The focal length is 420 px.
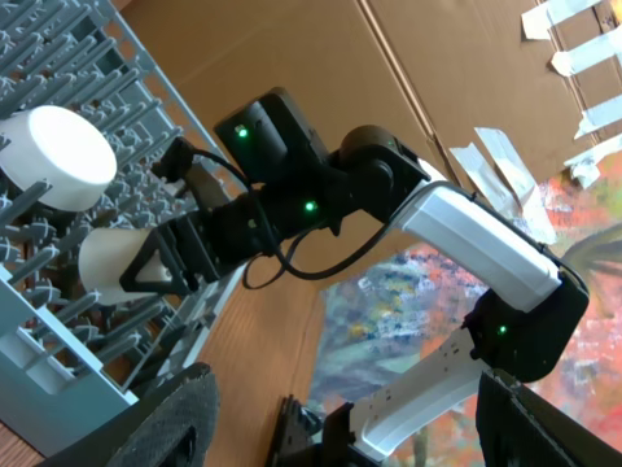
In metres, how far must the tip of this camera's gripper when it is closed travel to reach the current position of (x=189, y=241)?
0.304

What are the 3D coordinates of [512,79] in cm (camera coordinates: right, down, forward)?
(43.7, -33.3, 87.4)

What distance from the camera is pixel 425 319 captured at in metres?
1.112

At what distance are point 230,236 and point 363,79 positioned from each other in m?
0.666

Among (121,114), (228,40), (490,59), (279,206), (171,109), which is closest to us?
(279,206)

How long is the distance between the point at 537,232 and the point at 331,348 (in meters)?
0.628

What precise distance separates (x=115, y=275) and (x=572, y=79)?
939 millimetres

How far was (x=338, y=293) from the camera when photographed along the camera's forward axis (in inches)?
44.37

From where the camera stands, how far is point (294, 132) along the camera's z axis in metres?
0.355

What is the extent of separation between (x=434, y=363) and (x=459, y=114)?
639 millimetres

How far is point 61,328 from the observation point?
0.343 meters

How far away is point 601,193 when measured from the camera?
3.053 ft

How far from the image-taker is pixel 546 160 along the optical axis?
92.2cm

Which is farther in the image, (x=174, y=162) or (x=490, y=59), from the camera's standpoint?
(x=490, y=59)

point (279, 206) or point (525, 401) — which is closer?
point (525, 401)

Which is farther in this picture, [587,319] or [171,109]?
[587,319]

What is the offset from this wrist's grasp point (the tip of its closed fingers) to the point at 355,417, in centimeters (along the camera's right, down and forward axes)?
(5.0, 20.1, 44.0)

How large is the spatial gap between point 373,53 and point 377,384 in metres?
0.884

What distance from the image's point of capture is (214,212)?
0.398m

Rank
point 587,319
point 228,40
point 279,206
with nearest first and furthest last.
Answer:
point 279,206
point 228,40
point 587,319

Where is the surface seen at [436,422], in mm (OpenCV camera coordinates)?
(373, 562, 1219)

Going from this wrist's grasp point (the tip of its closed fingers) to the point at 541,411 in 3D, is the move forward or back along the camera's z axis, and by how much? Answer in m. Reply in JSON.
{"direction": "back", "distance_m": 0.028}

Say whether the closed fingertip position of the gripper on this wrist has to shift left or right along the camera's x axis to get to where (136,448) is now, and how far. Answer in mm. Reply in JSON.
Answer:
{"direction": "left", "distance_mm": 33}

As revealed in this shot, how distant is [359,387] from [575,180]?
799 millimetres

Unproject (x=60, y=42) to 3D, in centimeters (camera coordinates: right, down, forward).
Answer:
(-33.2, -25.4, 58.8)

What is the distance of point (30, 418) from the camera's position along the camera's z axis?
370mm

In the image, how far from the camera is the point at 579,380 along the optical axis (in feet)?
3.682
